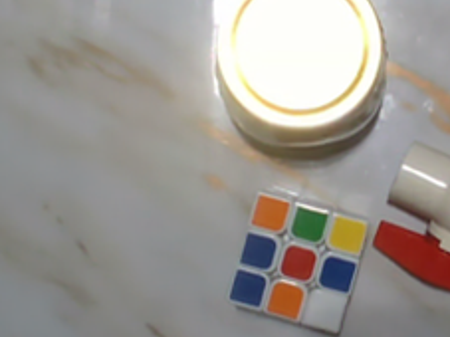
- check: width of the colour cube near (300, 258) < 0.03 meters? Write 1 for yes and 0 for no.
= 0
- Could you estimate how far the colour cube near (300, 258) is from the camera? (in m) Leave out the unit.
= 0.414
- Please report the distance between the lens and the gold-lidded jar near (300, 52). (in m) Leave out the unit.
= 0.379
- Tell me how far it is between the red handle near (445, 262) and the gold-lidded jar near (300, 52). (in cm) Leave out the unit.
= 14.1
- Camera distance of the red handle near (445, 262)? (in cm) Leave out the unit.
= 45.7
